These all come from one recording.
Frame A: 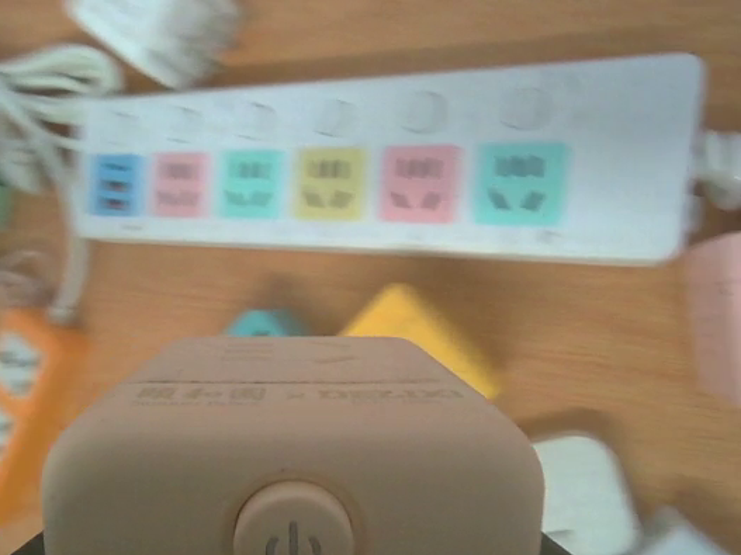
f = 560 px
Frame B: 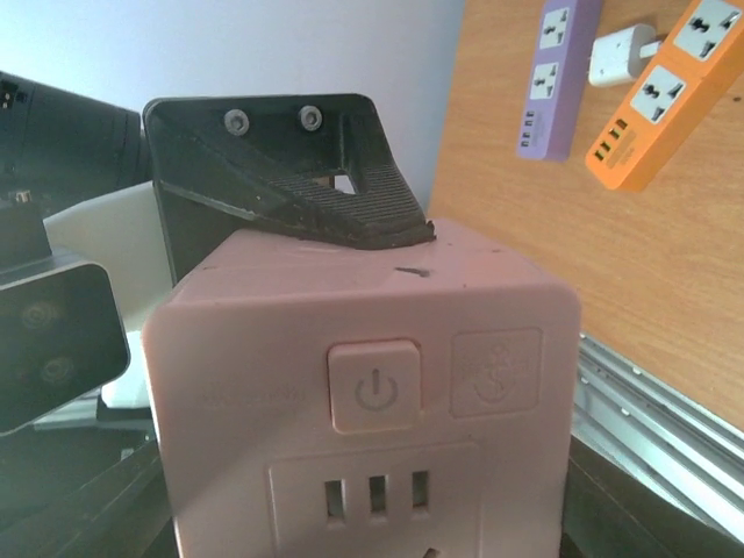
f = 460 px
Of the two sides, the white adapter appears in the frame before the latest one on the left.
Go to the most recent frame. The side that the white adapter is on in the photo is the right.
